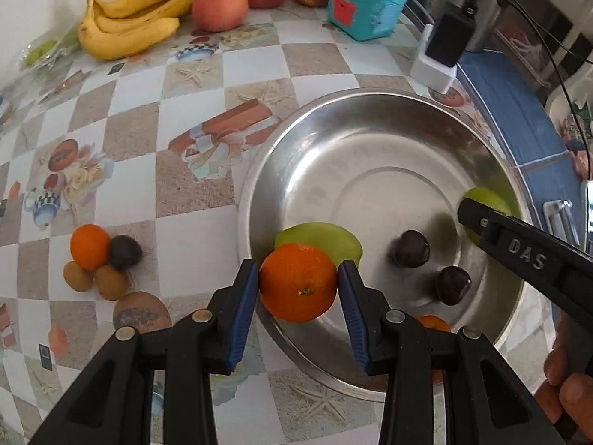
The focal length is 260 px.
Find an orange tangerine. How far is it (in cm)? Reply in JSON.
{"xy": [297, 287], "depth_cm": 10.4}
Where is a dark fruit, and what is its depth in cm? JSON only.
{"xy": [124, 252], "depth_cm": 15.3}
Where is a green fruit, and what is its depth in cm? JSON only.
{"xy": [321, 238], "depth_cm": 15.0}
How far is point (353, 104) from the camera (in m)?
0.198
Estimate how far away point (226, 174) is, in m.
0.199
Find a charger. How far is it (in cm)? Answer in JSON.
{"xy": [447, 37], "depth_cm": 19.9}
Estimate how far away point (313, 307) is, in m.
0.107
